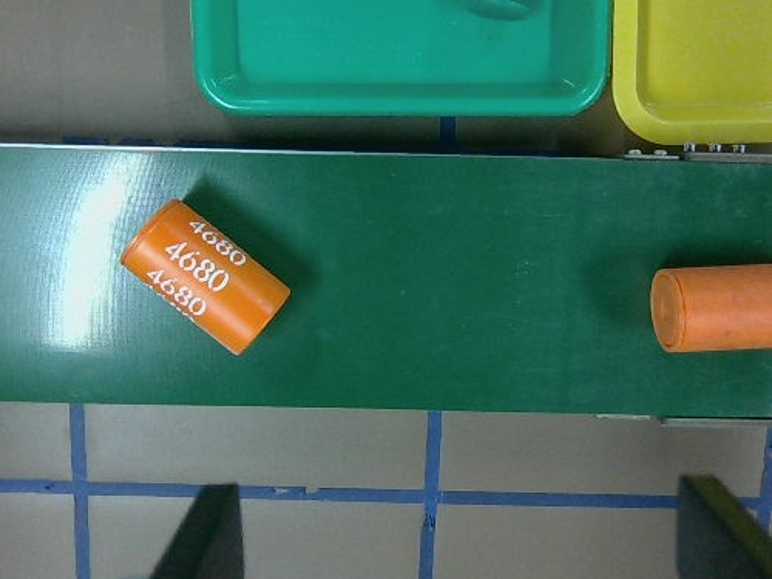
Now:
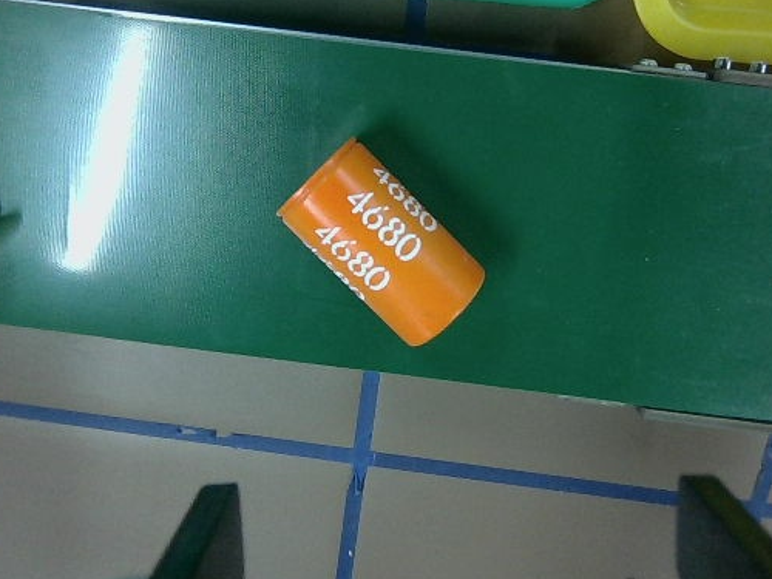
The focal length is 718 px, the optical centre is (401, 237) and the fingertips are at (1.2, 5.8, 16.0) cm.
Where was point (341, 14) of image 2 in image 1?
[388, 135]
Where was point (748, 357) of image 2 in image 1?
[734, 365]
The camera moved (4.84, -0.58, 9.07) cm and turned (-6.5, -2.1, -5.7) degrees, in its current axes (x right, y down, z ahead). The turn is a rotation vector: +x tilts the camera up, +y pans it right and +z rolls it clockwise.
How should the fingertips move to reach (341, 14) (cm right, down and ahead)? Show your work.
In image 1: (388, 135)
Lens distortion: small
Corrected for the turn = (388, 135) rotated by (6.5, 2.1, 5.7) degrees = (429, 51)
Shift in x = 429 - 341 = 88 px
Pixels from centre = 429 - 401 = 28 px
Depth = (focal length * move right - pixels from centre * move ahead) / shift = (718 * 4.84 - 28 * 9.07) / 88 = (3475.12 - 253.96) / 88 = 3221.16 / 88 = 36.6 cm
Right of the camera = (x - centre x) * depth / focal length = (341 - 401) * 36.6 / 718 = -3.1 cm
Down from the camera = (y - centre y) * depth / focal length = (14 - 237) * 36.6 / 718 = -11.4 cm
Offset = (right, down, depth) - fingertips = (-3.1, -11.4, 36.6) - (1.2, 5.8, 16.0) = (-4.3, -17.2, 20.6) cm
If I closed now, would that point be between the fingertips? no
